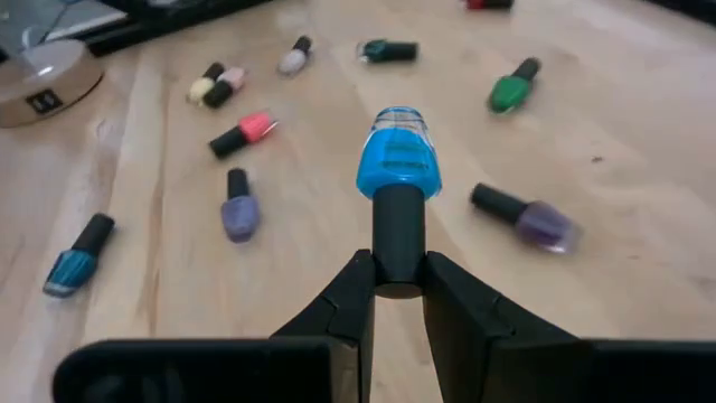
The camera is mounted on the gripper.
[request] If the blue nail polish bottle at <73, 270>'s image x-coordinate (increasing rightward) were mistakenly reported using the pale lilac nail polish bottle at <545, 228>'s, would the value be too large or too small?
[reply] too large
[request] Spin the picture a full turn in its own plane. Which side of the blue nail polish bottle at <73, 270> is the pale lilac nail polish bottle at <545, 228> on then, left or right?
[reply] right
